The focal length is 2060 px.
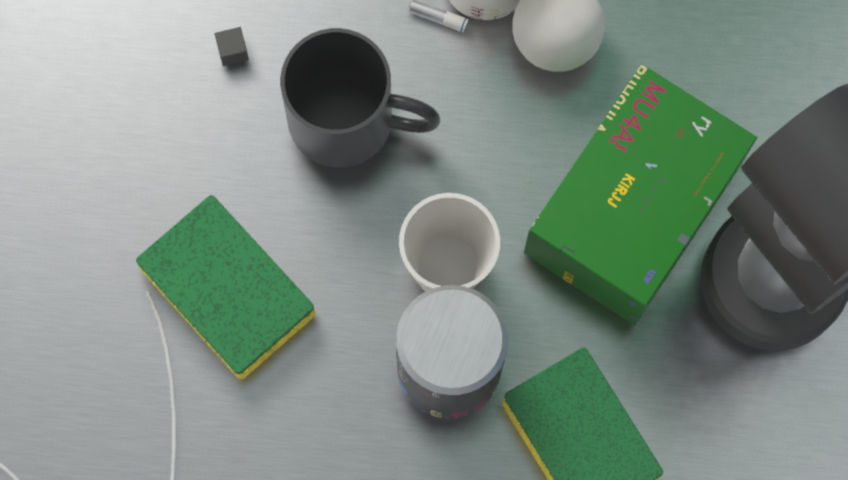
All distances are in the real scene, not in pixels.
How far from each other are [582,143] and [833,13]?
21.4 cm

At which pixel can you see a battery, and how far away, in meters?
(438, 15), 1.517 meters

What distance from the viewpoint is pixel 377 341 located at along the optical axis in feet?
4.823

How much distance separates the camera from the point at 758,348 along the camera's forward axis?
4.807 ft

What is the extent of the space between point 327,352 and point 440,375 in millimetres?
140

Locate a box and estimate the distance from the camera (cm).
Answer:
(638, 194), 142.5 cm

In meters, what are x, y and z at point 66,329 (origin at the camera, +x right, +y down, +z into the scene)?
(-0.255, 0.064, 1.470)

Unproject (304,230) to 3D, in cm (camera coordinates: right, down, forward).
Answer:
(-8.6, -0.7, 148.9)

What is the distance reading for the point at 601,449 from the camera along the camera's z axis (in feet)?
4.653

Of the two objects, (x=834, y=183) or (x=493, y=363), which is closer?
(x=834, y=183)

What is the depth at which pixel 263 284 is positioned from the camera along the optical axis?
145.2 cm

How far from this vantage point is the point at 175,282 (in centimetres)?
145.2

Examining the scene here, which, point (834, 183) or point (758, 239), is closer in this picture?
point (834, 183)

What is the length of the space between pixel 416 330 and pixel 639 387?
7.65 inches

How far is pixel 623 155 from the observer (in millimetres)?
1432

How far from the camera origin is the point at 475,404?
1420 mm

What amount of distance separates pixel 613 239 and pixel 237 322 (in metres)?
0.269

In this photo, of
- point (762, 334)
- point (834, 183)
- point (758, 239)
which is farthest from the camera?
point (762, 334)

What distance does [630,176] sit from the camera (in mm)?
1428
